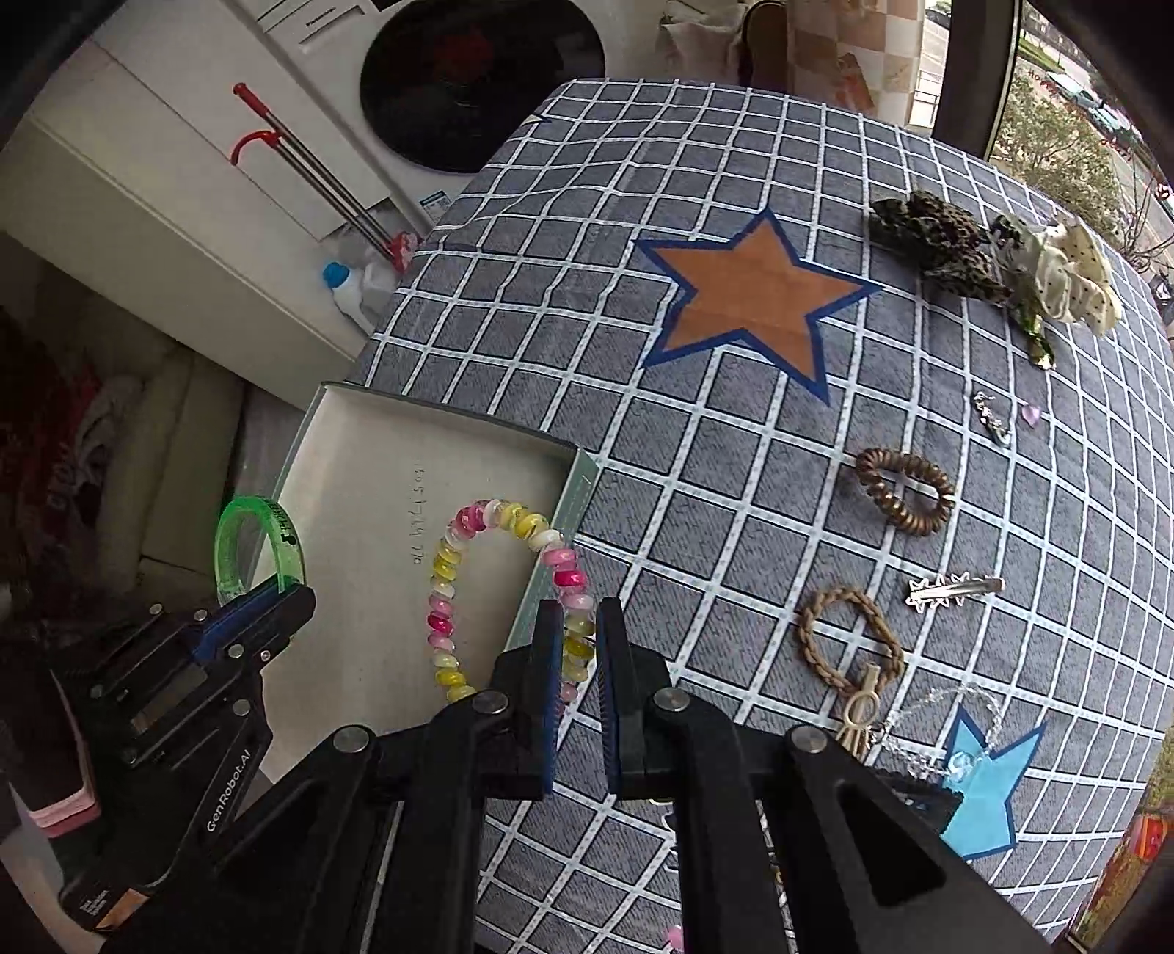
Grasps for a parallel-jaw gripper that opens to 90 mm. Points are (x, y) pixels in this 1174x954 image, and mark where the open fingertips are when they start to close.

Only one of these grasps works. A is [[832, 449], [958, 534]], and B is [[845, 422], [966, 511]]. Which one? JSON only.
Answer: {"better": "A", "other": "slips"}

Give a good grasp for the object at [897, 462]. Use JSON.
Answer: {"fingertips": [[878, 541], [917, 445]]}

